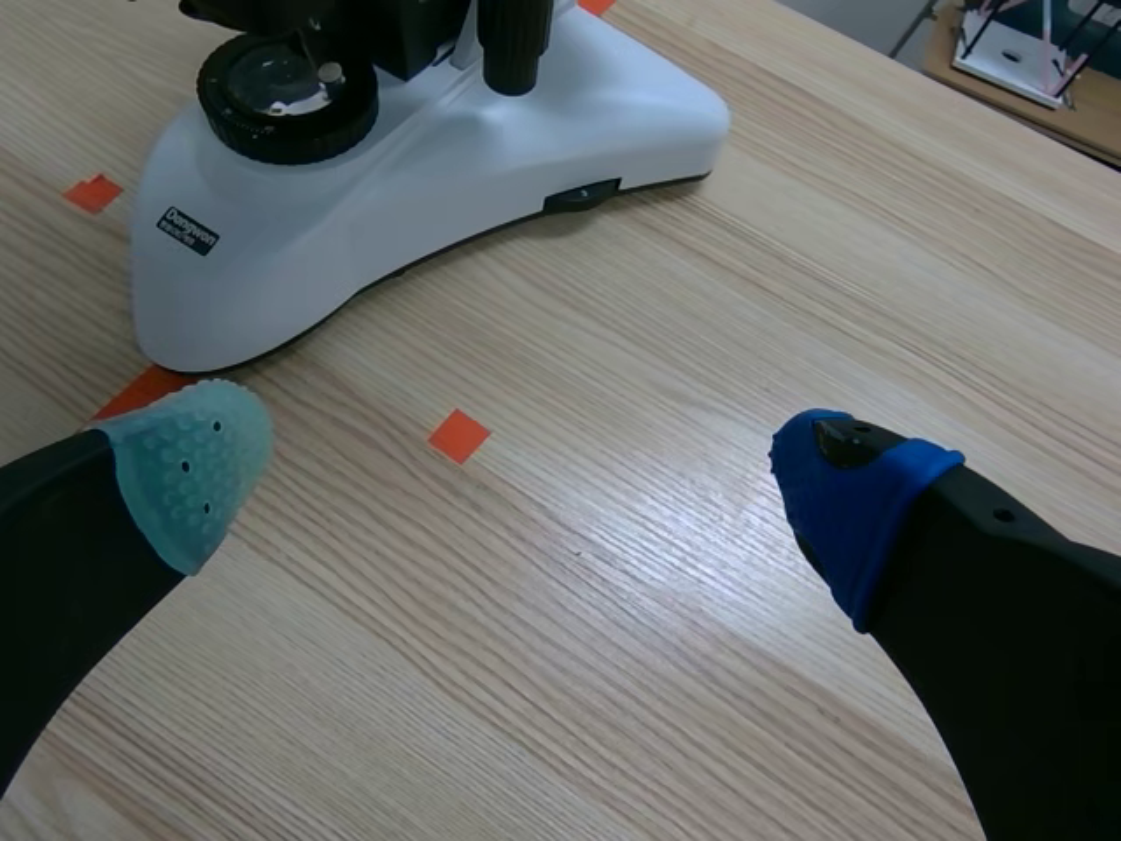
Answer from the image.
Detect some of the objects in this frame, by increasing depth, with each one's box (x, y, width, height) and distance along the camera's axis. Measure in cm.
1. white microscope: [131, 0, 598, 371]; 24.9 cm
2. orange tape square: [95, 366, 103, 54]; 28.1 cm
3. orange tape square: [429, 410, 61, 54]; 29.1 cm
4. orange tape square: [63, 173, 60, 41]; 31.7 cm

